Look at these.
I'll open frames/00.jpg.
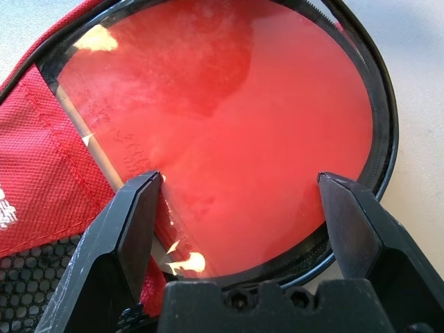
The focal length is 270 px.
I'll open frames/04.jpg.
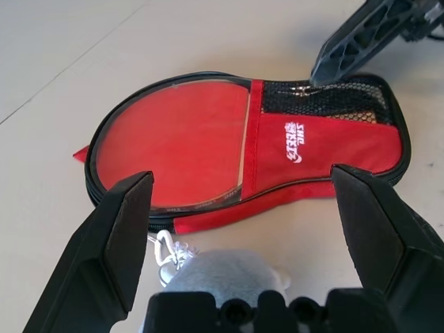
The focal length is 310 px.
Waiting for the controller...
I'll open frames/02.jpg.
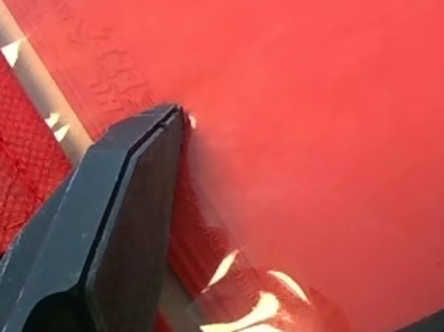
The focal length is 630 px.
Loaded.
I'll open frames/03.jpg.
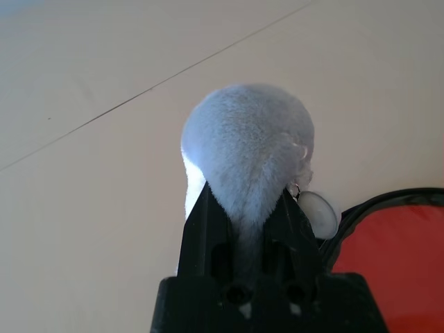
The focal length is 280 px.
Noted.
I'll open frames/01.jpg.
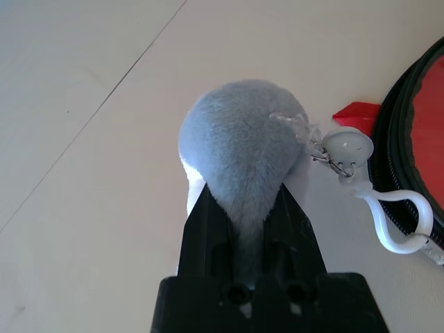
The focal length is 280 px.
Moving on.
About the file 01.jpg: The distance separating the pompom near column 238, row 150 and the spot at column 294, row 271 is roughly 0.04 meters.
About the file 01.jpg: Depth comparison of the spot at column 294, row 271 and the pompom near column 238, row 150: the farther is the pompom near column 238, row 150.
